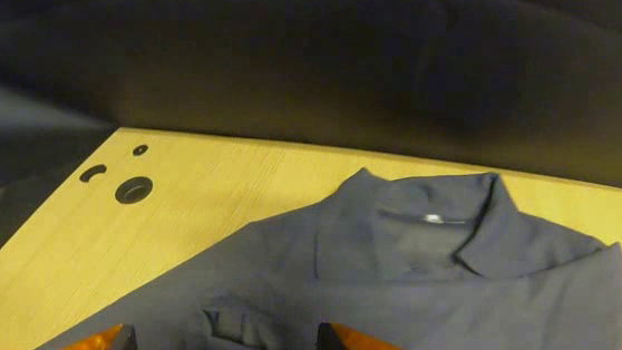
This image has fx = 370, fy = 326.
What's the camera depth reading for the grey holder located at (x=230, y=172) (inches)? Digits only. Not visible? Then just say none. none
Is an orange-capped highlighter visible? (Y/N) N.
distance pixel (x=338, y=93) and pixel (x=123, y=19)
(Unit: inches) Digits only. 9.4
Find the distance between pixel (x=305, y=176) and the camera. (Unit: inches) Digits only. 17.4
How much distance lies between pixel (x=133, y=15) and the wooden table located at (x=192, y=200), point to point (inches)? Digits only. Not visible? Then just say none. 10.1
